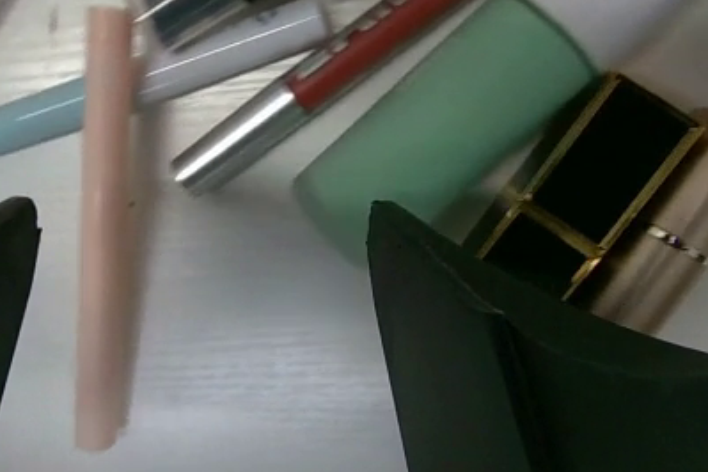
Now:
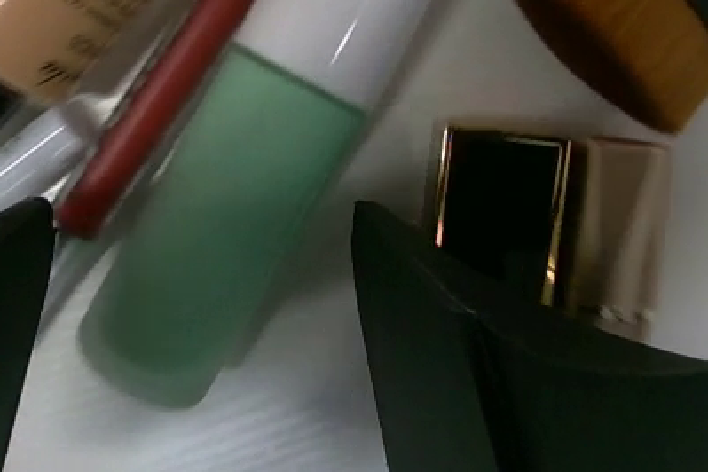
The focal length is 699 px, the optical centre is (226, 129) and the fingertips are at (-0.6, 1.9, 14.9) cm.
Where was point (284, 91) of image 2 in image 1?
[544, 37]
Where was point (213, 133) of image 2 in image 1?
[461, 58]
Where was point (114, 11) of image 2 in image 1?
out of view
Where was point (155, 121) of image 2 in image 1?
[396, 33]
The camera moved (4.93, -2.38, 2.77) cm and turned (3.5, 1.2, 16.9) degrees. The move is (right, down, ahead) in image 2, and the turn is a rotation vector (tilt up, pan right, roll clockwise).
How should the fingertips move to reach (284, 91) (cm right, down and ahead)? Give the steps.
Same point in image 1: (544, 37)
Lens distortion: small
With the camera's turn undone = (544, 37) rotated by (-3.5, -1.2, -16.9) degrees = (490, -4)
Parallax in x = 490 - 284 = 206 px
Pixels from centre = 490 - 226 = 264 px
Depth = (focal length · move right - pixels from centre · move ahead) / parallax = (699 · 4.93 - 264 · 2.77) / 206 = (3446.07 - 731.28) / 206 = 2714.79 / 206 = 13.2 cm
Right of the camera = (x - centre x) · depth / focal length = (284 - 226) · 13.2 / 699 = 1.1 cm
Down from the camera = (y - centre y) · depth / focal length = (91 - 129) · 13.2 / 699 = -0.7 cm
Offset = (right, down, depth) - fingertips = (1.1, -0.7, 13.2) - (-0.6, 1.9, 14.9) = (1.7, -2.6, -1.7) cm
Between the fingers? no
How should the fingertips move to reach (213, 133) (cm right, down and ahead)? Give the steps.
Same point in image 1: (461, 58)
Lens distortion: small
With the camera's turn undone = (461, 58) rotated by (-3.5, -1.2, -16.9) degrees = (419, 39)
Parallax in x = 419 - 213 = 206 px
Pixels from centre = 419 - 226 = 193 px
Depth = (focal length · move right - pixels from centre · move ahead) / parallax = (699 · 4.93 - 193 · 2.77) / 206 = (3446.07 - 534.61) / 206 = 2911.46 / 206 = 14.1 cm
Right of the camera = (x - centre x) · depth / focal length = (213 - 226) · 14.1 / 699 = -0.3 cm
Down from the camera = (y - centre y) · depth / focal length = (133 - 129) · 14.1 / 699 = 0.1 cm
Offset = (right, down, depth) - fingertips = (-0.3, 0.1, 14.1) - (-0.6, 1.9, 14.9) = (0.3, -1.8, -0.8) cm
Between the fingers? maybe
